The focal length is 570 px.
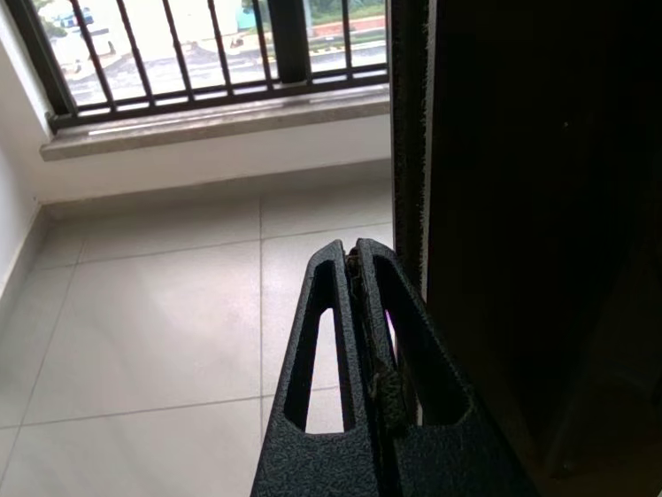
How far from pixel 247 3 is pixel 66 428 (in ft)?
4.066

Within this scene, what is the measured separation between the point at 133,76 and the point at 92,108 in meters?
0.177

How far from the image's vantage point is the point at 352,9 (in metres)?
1.706

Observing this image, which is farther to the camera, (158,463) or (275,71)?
(275,71)

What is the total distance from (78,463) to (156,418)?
0.630 feet

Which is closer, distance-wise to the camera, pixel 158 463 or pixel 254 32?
pixel 158 463

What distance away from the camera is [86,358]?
4.766ft

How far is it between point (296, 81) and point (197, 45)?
314mm

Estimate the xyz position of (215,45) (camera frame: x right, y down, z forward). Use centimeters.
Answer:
(-35.0, -60.3, 171.4)

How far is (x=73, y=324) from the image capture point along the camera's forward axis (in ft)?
5.046

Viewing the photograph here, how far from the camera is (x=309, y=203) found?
183.4cm

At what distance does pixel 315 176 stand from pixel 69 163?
774mm

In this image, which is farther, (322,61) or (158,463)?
(322,61)

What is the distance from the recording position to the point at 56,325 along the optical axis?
154.2cm

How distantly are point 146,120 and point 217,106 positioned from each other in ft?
0.735

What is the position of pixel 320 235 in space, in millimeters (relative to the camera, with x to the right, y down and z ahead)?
(-37, -39, 1710)

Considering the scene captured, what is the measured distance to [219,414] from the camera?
1303 millimetres

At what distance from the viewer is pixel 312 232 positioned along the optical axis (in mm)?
1734

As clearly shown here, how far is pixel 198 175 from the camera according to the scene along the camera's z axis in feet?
6.021

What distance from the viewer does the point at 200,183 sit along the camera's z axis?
185.4 cm

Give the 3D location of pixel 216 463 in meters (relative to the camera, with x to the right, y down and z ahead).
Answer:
(-0.253, 0.469, 1.214)
